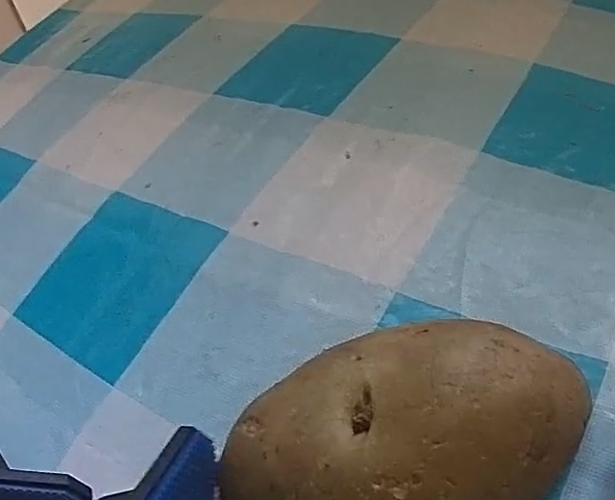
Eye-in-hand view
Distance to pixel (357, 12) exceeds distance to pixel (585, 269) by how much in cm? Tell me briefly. The range offset of pixel (357, 12) beyond pixel (585, 269) is 11.1 centimeters.
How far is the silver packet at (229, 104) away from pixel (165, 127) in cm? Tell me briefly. I can't see the silver packet here.
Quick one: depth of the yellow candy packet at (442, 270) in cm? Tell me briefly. This image doesn't seem to have a yellow candy packet in it.
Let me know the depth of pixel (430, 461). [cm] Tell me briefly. The camera sees pixel (430, 461) at a depth of 9.6 centimeters.
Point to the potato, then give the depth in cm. (407, 471), 9.6 centimeters
